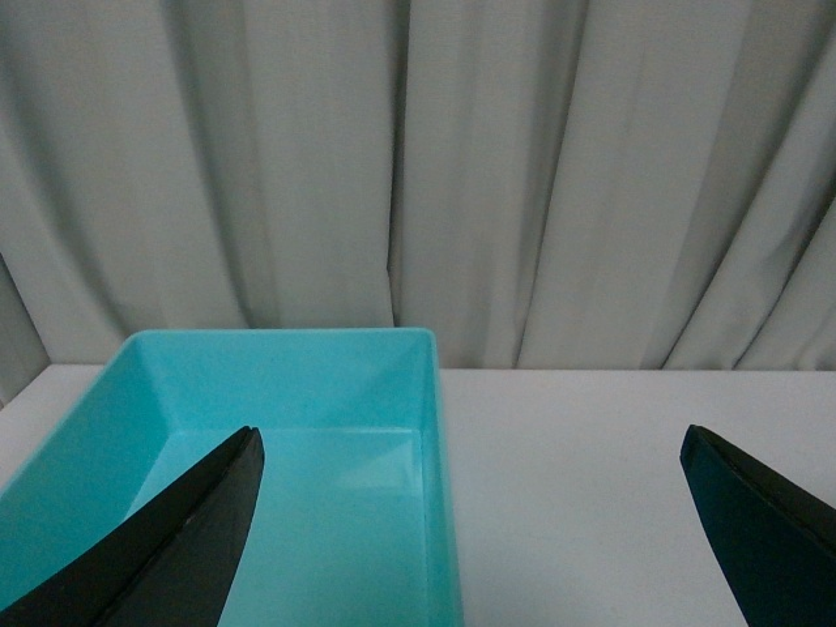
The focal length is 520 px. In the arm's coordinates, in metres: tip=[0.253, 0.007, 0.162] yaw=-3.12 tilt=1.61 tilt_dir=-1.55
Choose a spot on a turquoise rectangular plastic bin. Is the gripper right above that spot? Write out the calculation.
Turquoise rectangular plastic bin: pixel (353, 545)
Spot straight below the gripper: below the picture
Error right in the picture ≈ -0.047 m
Error up in the picture ≈ 0.168 m
Picture right, in the arm's axes = (cos(yaw), sin(yaw)) = (cos(-3.12), sin(-3.12)) = (-1.000, -0.022)
Picture up, in the arm's axes = (-sin(yaw), cos(yaw)) = (0.022, -1.000)
Move = error right × picture right + error up × picture up = -0.047 × (-1.000, -0.022) + 0.168 × (0.022, -1.000) = (0.051, -0.167) m
Goal = tip + move = (0.253, 0.007) + (0.051, -0.167) = (0.304, -0.160) m
Distance to move = √(0.051² + (-0.167)²) = 0.175 m
Lined up (within 0.02 m)? 0.175 ≥ 0.02, so no
